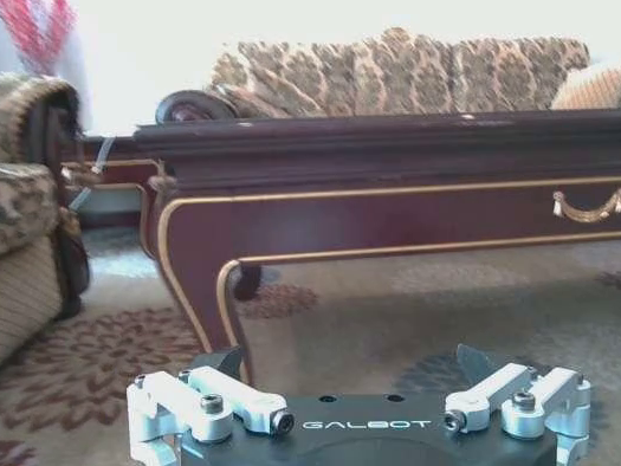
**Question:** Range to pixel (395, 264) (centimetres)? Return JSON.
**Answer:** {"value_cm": 171.2}

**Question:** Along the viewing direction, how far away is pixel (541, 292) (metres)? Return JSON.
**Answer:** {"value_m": 1.348}

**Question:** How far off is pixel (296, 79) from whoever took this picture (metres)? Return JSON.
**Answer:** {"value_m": 2.292}

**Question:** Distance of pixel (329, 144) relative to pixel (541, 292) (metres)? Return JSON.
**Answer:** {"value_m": 1.010}

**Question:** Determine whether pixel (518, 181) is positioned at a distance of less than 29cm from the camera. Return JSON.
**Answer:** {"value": false}

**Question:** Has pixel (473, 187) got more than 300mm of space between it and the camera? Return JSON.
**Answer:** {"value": true}

